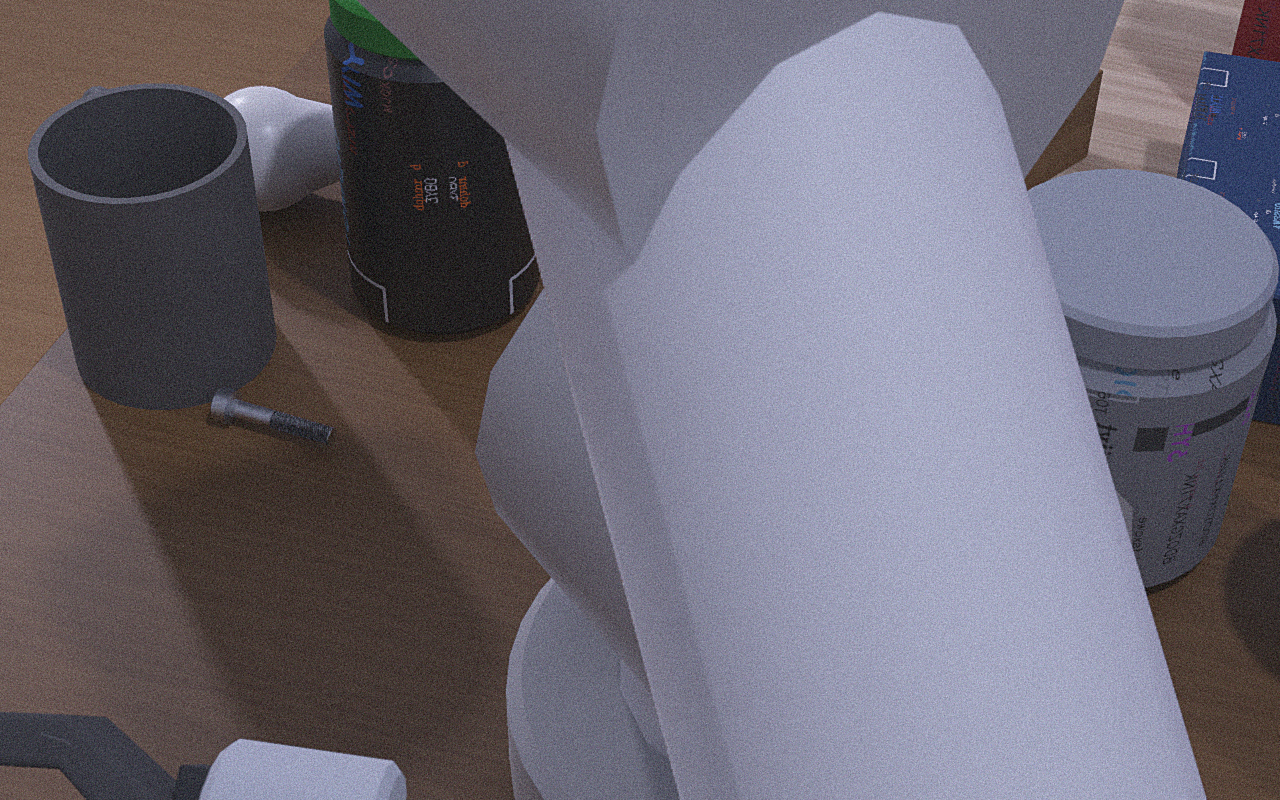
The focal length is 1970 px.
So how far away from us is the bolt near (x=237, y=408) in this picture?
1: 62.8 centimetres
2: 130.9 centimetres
1
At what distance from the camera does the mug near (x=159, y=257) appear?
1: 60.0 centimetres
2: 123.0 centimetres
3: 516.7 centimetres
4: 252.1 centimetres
1
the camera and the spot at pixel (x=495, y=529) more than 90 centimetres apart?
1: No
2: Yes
1
